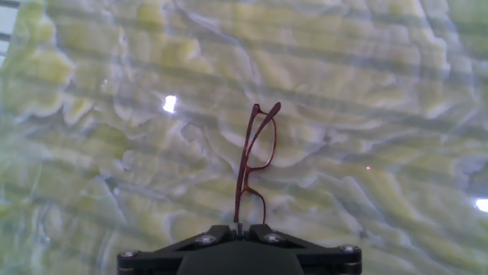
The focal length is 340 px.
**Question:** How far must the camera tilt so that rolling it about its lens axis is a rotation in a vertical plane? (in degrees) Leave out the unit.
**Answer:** 74

